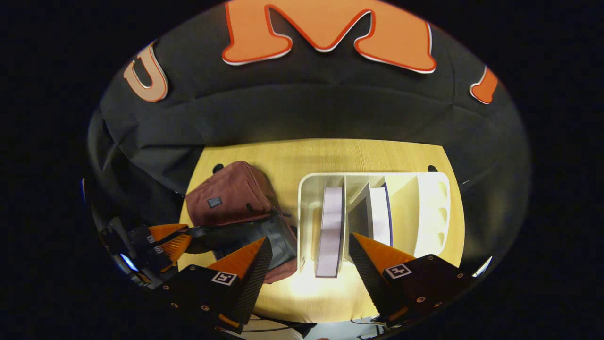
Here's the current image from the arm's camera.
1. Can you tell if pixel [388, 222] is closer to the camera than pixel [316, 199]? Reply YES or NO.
YES
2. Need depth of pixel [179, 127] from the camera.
about 382 millimetres
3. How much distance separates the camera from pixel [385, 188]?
about 205 millimetres
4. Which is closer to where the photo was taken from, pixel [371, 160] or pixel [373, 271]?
pixel [373, 271]
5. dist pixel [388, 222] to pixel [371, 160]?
about 346 millimetres
